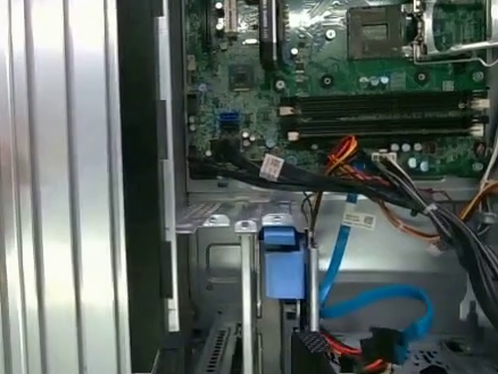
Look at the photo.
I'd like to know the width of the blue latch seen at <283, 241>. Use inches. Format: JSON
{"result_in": 0.9}
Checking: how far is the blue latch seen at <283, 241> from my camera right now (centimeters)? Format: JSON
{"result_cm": 24.4}
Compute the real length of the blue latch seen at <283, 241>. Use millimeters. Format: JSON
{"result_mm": 41}
